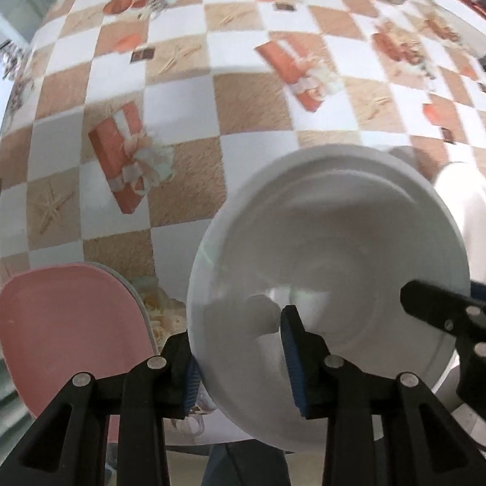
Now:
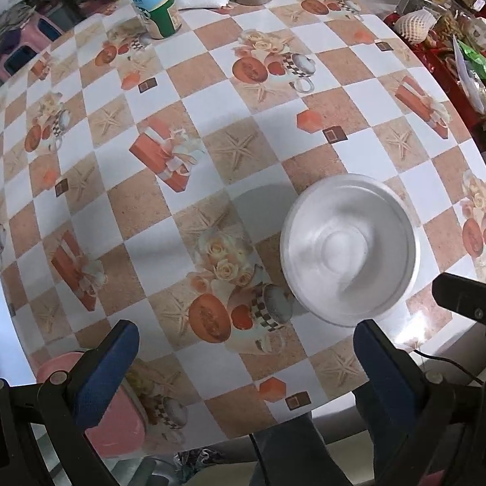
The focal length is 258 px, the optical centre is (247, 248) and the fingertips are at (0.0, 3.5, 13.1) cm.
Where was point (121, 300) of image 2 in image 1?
[185, 210]
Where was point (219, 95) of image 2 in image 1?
[359, 50]
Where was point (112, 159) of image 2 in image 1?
[229, 48]
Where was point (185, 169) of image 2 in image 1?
[319, 94]
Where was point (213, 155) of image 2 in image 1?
[350, 96]
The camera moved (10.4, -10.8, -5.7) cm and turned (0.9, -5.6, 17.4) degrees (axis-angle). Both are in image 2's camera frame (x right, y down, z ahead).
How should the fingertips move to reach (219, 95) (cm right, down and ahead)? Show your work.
Match in image 1: (359, 50)
Lens distortion: too large to triangulate
Depth ~ 25.2 cm
Right of the camera ~ -3.1 cm
Down from the camera ~ -17.3 cm
From the fingertips = (right, down, depth) - fingertips = (-3.1, -17.3, 25.2) - (0.0, 3.5, 13.1) = (-3.1, -20.8, 12.1) cm
Between the fingers? no
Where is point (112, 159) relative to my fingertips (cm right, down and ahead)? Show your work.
Match in image 1: (229, 48)
Lens distortion: too large to triangulate
Depth ~ 25.3 cm
Right of the camera ~ -15.5 cm
Down from the camera ~ -10.3 cm
From the fingertips = (right, down, depth) - fingertips = (-15.5, -10.3, 25.3) - (0.0, 3.5, 13.1) = (-15.5, -13.8, 12.2) cm
Between the fingers? no
